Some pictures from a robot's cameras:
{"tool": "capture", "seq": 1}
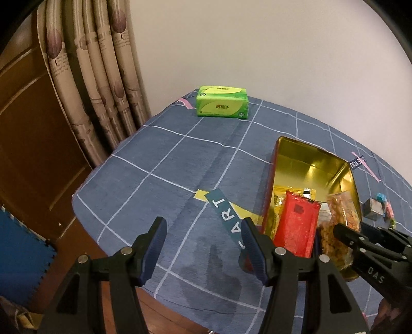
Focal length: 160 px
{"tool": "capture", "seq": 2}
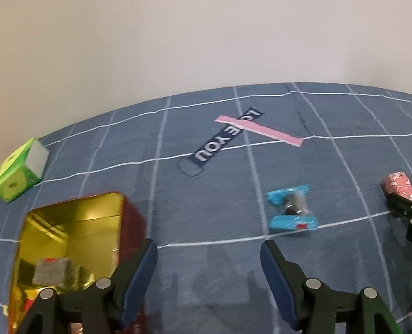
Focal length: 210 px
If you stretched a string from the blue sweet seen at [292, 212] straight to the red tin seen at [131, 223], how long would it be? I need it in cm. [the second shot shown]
15.5 centimeters.
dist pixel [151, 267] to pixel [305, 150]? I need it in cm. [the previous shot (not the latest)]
32.3 centimeters.
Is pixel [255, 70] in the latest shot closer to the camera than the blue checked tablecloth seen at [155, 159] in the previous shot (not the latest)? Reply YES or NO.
NO.
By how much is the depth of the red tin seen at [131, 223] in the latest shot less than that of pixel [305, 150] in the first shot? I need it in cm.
8.1 centimeters.
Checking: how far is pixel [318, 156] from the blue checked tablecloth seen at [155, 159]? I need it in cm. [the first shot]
34.0 centimeters.
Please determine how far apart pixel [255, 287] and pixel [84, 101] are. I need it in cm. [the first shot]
84.7 centimeters.
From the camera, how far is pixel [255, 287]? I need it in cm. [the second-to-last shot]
15.9 centimeters.
